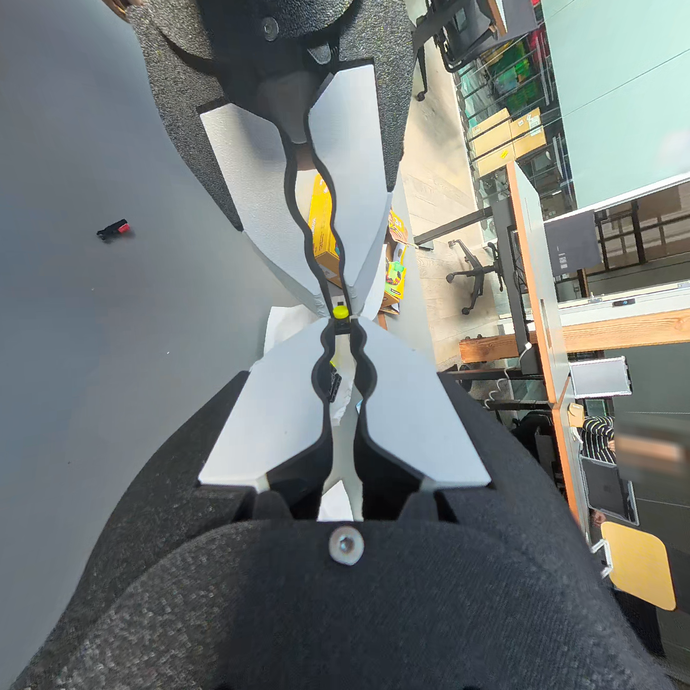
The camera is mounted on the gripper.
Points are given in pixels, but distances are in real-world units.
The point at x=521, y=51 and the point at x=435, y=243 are 2.7 m apart.
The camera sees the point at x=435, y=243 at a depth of 2.5 m.
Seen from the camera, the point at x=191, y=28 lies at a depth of 0.1 m.
